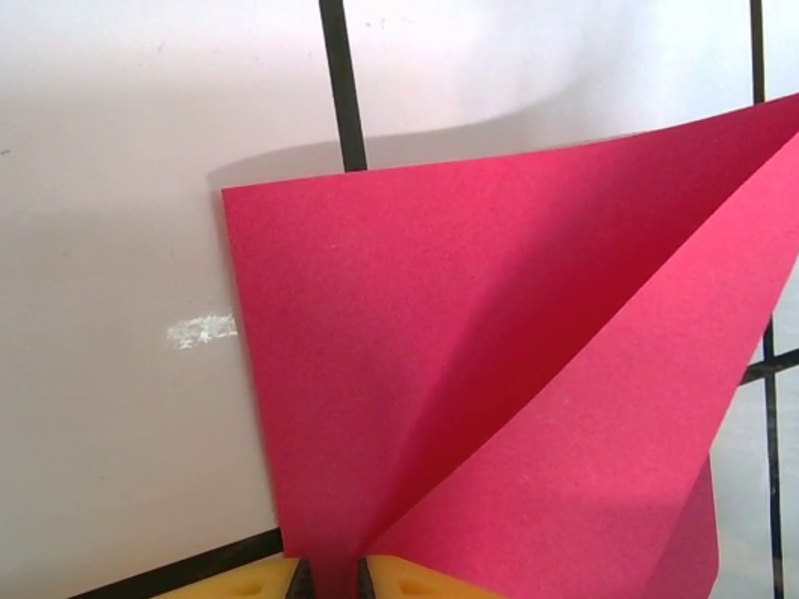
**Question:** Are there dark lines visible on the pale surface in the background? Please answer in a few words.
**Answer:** Yes, there are dark lines.

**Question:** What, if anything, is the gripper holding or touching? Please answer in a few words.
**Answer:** A reddish-pink sheet, apparently paper.

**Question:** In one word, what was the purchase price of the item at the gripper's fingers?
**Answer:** Unknown

**Question:** Per the end effector's camera, does it need to go up or down to point at the sheet @ (476, 346)?
**Answer:** Up.

**Question:** Should the hand be moved left or right to match up with the sheet @ (476, 346)?
**Answer:** Right.

